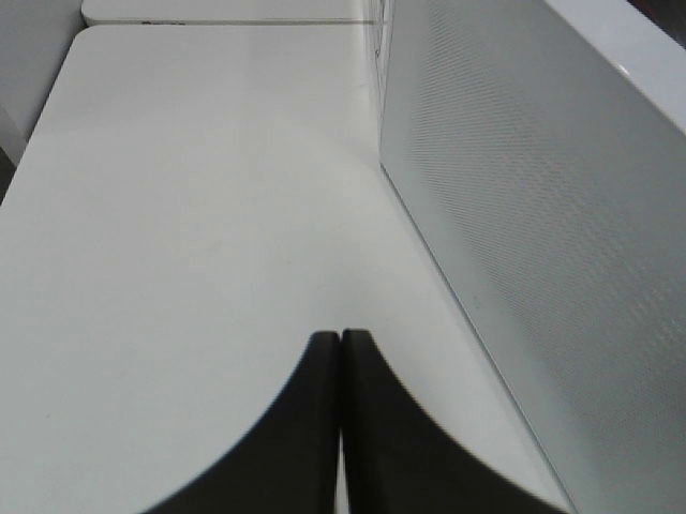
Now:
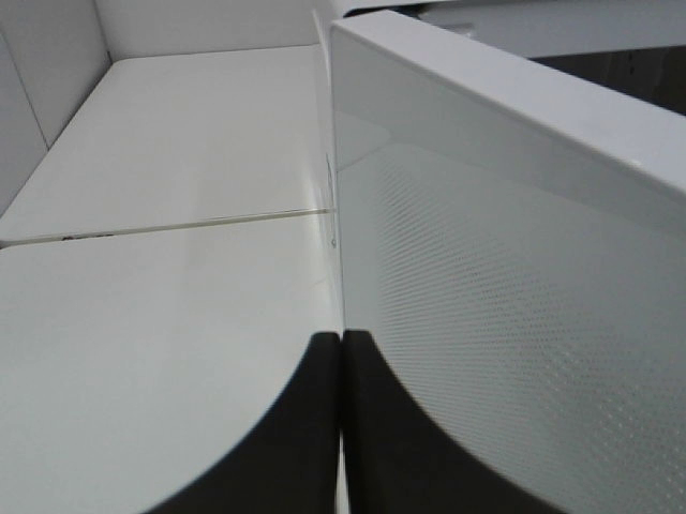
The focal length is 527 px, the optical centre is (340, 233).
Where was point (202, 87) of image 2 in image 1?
out of view
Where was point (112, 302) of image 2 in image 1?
[192, 84]
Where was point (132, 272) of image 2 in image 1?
[205, 60]
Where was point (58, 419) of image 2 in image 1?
[165, 166]
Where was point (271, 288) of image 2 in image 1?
[322, 87]
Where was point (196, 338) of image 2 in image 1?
[262, 120]
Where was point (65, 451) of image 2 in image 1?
[174, 187]
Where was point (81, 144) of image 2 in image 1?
out of view
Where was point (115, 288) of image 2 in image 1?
[193, 72]
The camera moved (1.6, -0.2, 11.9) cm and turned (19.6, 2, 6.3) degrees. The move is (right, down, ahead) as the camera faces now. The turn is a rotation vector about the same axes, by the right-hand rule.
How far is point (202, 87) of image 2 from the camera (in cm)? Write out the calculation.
Match in image 1: out of view, so can't triangulate
Depth ~ 92.7 cm
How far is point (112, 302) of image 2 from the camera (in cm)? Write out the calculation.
Match in image 1: (192, 84)
Lens distortion: small
Without the rotation = (192, 84) rotated by (-19.6, -2, -6.3) degrees = (171, 285)
Parallax in x = 171 - 112 = 59 px
Pixels from centre = 171 - 340 = -169 px
Depth = (focal length * move right - pixels from centre * move ahead) / parallax = (527 * 1.6 - (-169) * 11.9) / 59 = (843.2 - (-2011.1)) / 59 = 2854.3 / 59 = 48.4 cm
